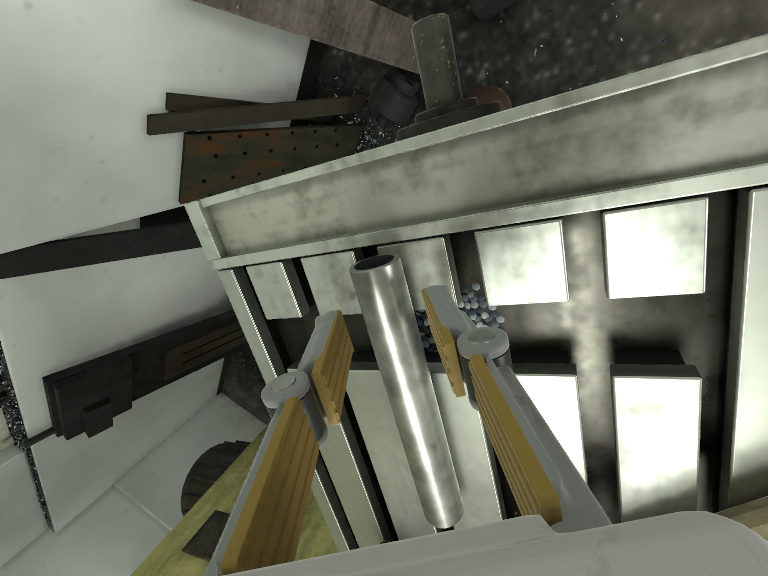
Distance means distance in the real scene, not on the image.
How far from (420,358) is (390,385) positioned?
0.024 m

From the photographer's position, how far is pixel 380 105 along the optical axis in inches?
40.89

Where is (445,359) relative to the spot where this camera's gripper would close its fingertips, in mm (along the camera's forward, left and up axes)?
(-38, -21, -3)

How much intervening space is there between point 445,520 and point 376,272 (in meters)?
0.181

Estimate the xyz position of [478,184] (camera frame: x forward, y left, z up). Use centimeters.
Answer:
(18.6, -4.8, 5.2)

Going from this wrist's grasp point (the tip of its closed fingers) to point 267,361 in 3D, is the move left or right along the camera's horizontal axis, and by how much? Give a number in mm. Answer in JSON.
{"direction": "left", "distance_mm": 96}

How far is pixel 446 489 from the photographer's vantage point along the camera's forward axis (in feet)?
0.789

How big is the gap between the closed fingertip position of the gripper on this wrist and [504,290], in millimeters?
70

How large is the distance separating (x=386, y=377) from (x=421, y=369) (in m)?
0.021

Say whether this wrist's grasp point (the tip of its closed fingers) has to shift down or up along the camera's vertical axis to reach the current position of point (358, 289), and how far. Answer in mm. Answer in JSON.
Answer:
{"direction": "up", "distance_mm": 22}

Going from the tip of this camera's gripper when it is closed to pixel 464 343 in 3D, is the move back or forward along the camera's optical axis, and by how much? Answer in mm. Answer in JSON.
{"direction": "back", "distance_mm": 48}

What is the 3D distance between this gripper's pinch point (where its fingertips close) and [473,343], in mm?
57

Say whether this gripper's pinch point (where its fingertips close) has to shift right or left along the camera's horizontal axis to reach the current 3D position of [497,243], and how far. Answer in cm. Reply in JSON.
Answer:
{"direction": "right", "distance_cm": 5.6}

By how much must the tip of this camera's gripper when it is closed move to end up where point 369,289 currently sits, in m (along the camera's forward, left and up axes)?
(0.022, 0.009, 0.022)

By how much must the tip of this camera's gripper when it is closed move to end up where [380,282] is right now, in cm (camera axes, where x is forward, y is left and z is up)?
(2.0, 0.3, 2.5)

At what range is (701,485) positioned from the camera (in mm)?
223

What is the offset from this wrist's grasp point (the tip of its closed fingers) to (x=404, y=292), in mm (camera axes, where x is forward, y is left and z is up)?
(29, -10, 20)

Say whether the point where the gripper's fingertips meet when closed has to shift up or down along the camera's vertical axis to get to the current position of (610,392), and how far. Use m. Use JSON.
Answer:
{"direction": "down", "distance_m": 0.040}

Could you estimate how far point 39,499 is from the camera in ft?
4.377

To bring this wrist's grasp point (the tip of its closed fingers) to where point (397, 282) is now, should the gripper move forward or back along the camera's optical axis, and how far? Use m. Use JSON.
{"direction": "forward", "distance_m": 0.024}
